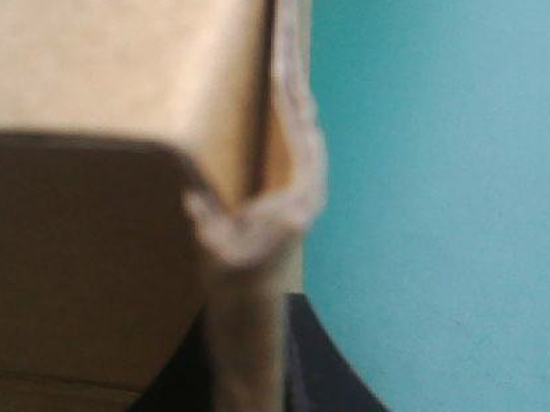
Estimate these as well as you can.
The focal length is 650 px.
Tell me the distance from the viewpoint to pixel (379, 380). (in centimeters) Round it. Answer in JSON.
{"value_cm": 23}

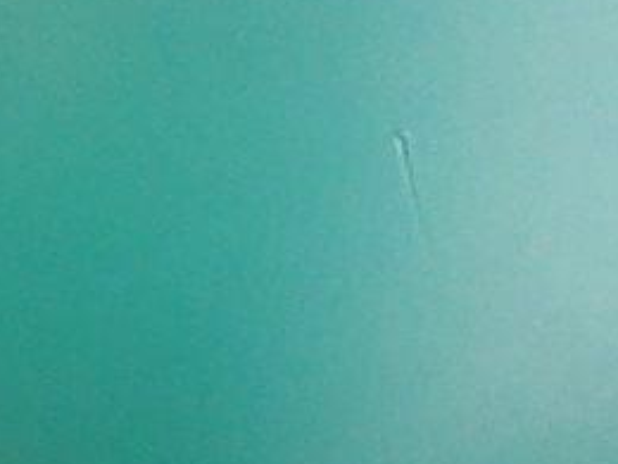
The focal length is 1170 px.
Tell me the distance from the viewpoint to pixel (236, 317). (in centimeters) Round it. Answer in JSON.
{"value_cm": 26}

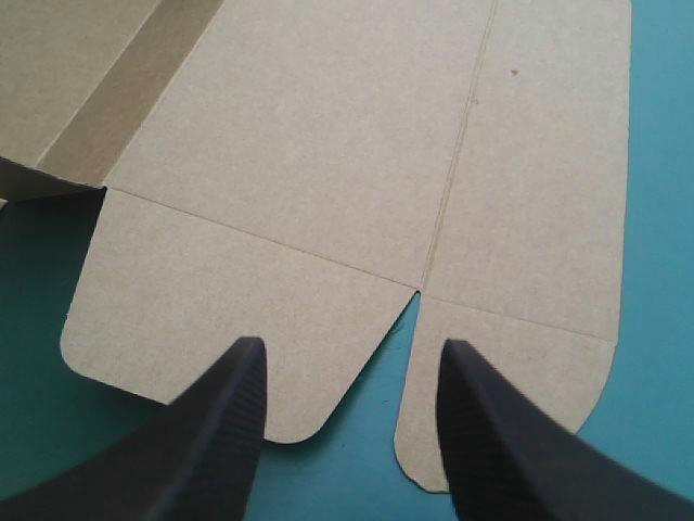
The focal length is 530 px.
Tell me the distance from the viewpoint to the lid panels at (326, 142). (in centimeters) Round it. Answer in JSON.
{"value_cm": 34}

